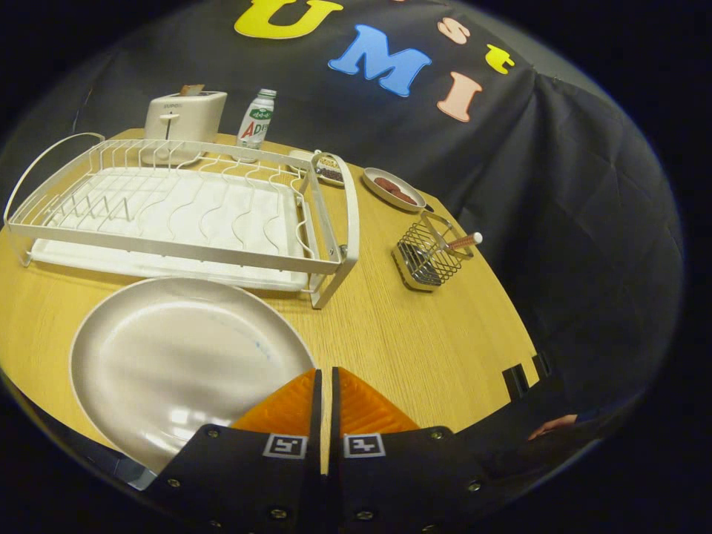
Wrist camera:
the cream toaster at (x=185, y=119) camera range (millimetres) = 242
camera range to the small white bottle at (x=256, y=119) (millimetres) = 342
farther from viewpoint the point at (x=366, y=325) vs the point at (x=263, y=443) = point at (x=366, y=325)
the point at (x=260, y=376) depth value (millimetres) = 172
nearer of the round-edged wooden bench at (x=415, y=334) and the point at (x=373, y=152) = round-edged wooden bench at (x=415, y=334)
the point at (x=185, y=195) vs the point at (x=374, y=199) farther = point at (x=374, y=199)
3D dist the cream toaster at (x=185, y=119) to the small white bottle at (x=256, y=119) (millimetres) = 138
